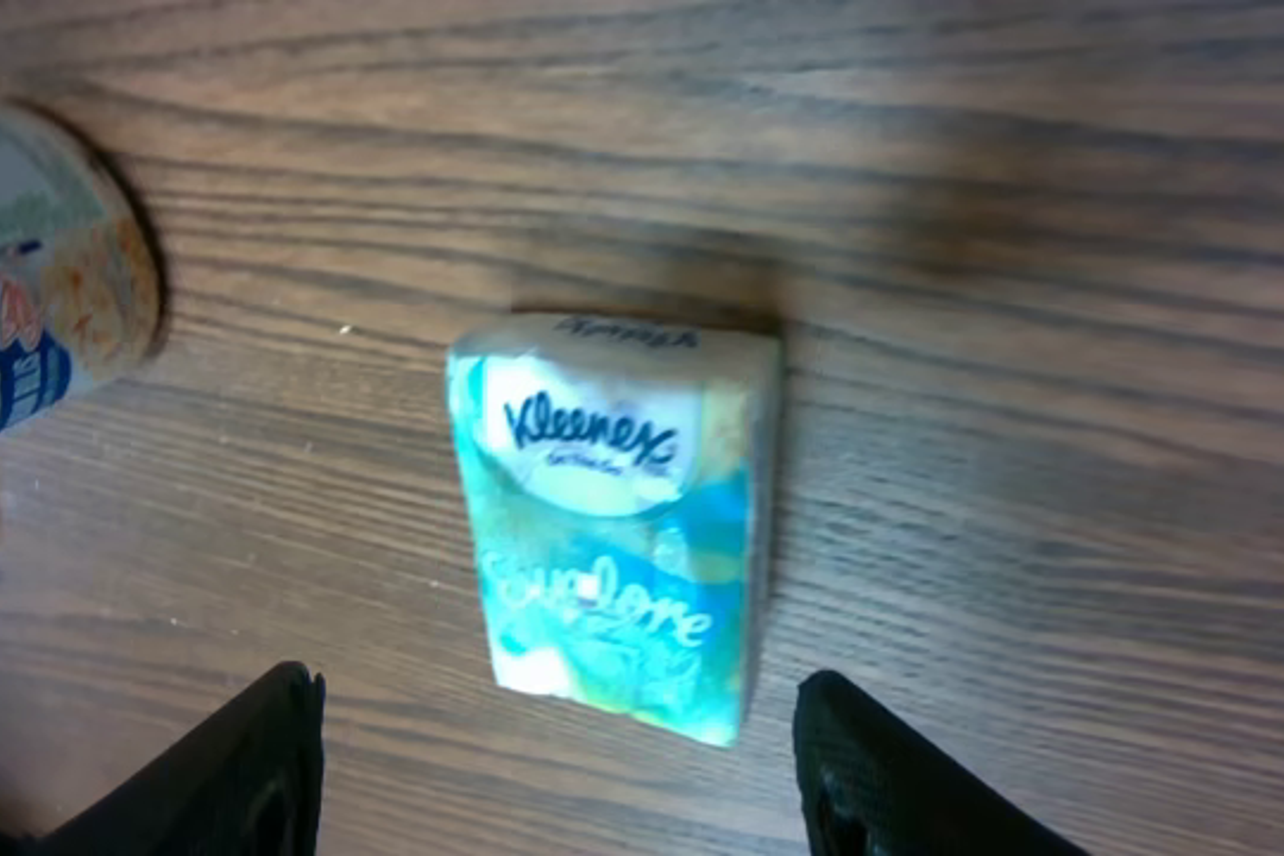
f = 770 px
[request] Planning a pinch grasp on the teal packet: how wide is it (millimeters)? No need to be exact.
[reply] I'd estimate 52 mm.
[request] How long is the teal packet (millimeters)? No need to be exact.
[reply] 73 mm.
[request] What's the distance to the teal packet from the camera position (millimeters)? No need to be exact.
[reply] Close to 120 mm.
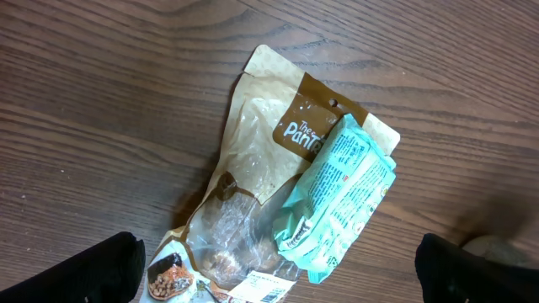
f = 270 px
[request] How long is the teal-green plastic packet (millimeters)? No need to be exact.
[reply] 117 mm.
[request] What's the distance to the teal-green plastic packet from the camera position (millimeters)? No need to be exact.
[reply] Close to 215 mm.
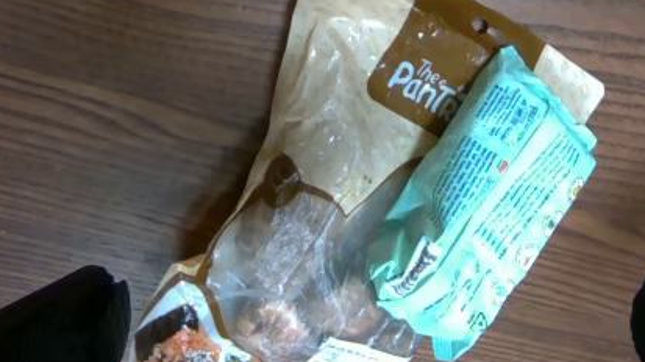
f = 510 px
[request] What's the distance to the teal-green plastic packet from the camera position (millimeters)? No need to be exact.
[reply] Close to 214 mm.
